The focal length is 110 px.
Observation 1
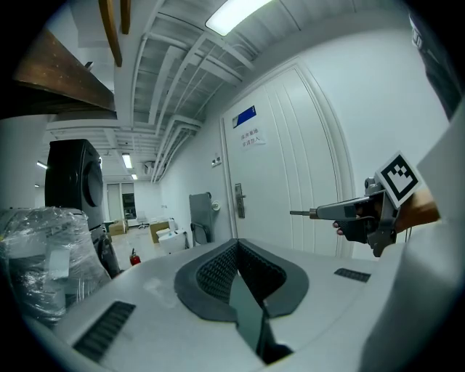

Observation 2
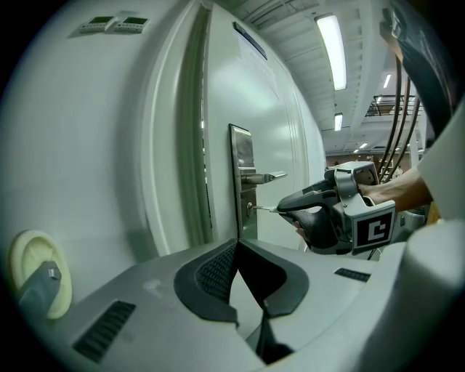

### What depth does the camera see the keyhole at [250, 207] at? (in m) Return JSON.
{"result_m": 0.26}

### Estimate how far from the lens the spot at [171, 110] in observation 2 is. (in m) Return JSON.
{"result_m": 0.16}

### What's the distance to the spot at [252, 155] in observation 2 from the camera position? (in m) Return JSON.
{"result_m": 0.27}

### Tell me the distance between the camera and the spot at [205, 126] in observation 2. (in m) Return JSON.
{"result_m": 0.19}

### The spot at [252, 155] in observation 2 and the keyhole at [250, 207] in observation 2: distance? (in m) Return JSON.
{"result_m": 0.13}

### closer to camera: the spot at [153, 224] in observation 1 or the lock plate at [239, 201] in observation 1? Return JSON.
{"result": "lock plate at [239, 201] in observation 1"}

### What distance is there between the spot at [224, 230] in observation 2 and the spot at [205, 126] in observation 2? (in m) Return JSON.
{"result_m": 0.21}

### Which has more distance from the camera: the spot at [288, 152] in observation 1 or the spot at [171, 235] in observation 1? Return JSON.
{"result": "spot at [171, 235] in observation 1"}

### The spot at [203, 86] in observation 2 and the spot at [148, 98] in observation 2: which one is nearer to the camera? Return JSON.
{"result": "spot at [148, 98] in observation 2"}

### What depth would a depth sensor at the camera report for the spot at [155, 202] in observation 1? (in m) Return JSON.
{"result_m": 4.39}

